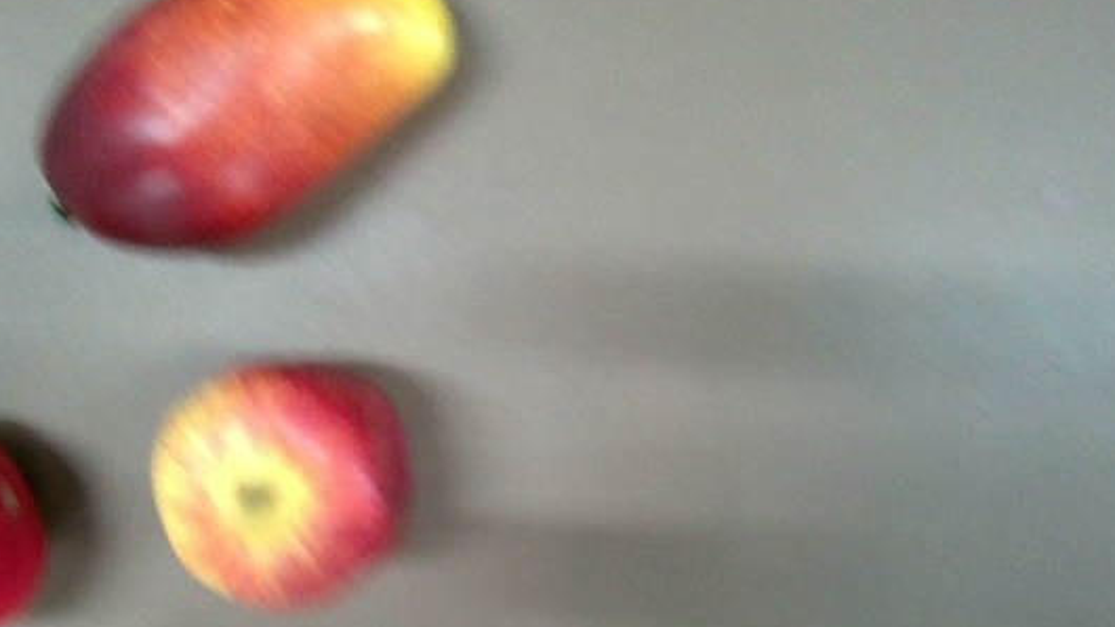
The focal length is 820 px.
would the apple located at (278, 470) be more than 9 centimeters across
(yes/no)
No.
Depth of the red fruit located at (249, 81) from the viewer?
20.6 centimeters.
